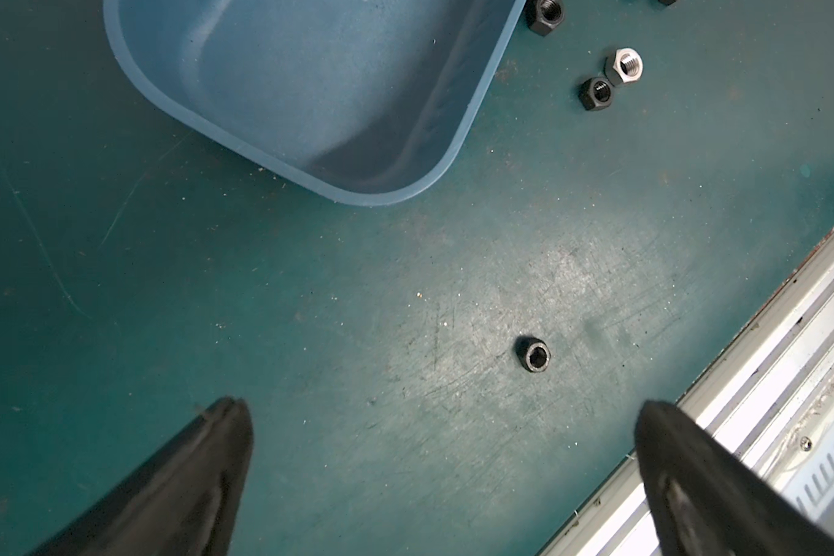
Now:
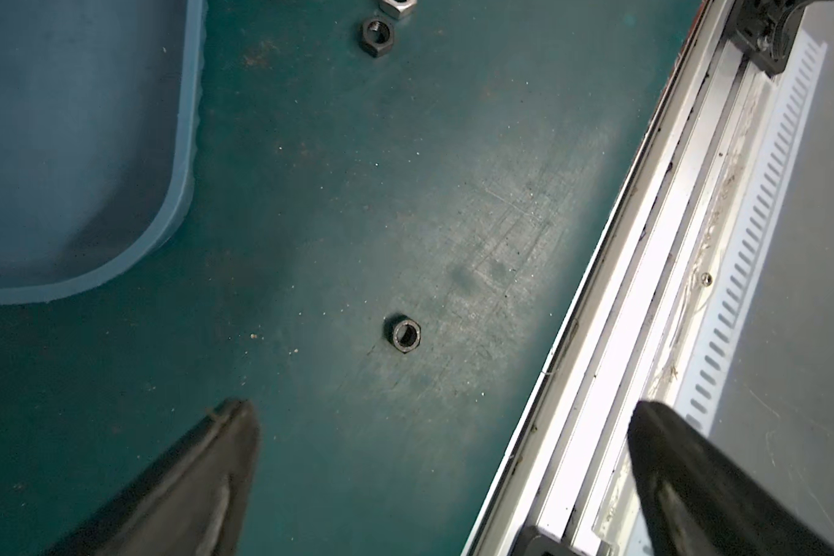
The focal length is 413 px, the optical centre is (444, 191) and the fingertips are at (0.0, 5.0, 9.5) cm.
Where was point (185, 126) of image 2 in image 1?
[472, 112]
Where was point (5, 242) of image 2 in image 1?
[274, 135]
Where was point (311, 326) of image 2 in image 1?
[464, 310]
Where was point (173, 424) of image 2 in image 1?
[336, 336]
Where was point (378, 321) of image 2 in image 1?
[514, 333]
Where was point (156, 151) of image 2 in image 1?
[399, 116]
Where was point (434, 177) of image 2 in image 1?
[599, 231]
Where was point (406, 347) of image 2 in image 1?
[533, 367]
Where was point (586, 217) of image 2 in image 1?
[712, 329]
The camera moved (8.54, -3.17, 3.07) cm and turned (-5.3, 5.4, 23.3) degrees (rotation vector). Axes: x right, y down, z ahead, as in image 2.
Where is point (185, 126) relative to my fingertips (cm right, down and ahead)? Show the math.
In image 1: (472, 112)
Lens distortion: small
With the camera's turn undone = (472, 112) rotated by (5.3, -5.4, -23.3) degrees = (392, 76)
Disparity in x = 392 - 185 = 207 px
Pixels from centre = 392 - 444 = -52 px
Depth = (focal length · move right - pixels from centre · move ahead) / disparity = (413 · 8.54 - (-52) · 3.07) / 207 = (3527.02 - (-159.64)) / 207 = 3686.66 / 207 = 17.8 cm
Right of the camera = (x - centre x) · depth / focal length = (185 - 444) · 17.8 / 413 = -11.2 cm
Down from the camera = (y - centre y) · depth / focal length = (126 - 191) · 17.8 / 413 = -2.8 cm
From the fingertips = (right, down, depth) - fingertips = (-11.2, -2.8, 17.8) - (0.0, 5.0, 9.5) = (-11.2, -7.8, 8.3) cm
Between the fingers? no
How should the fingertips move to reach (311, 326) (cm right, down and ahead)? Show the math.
In image 1: (464, 310)
Lens distortion: small
With the camera's turn undone = (464, 310) rotated by (5.3, -5.4, -23.3) degrees = (463, 261)
Disparity in x = 463 - 311 = 152 px
Pixels from centre = 463 - 444 = 19 px
Depth = (focal length · move right - pixels from centre · move ahead) / disparity = (413 · 8.54 - 19 · 3.07) / 152 = (3527.02 - 58.33) / 152 = 3468.69 / 152 = 22.8 cm
Right of the camera ≈ -7.3 cm
Down from the camera ≈ 7.0 cm
From the fingertips = (right, down, depth) - fingertips = (-7.3, 7.0, 22.8) - (0.0, 5.0, 9.5) = (-7.3, 2.0, 13.3) cm
Between the fingers? no
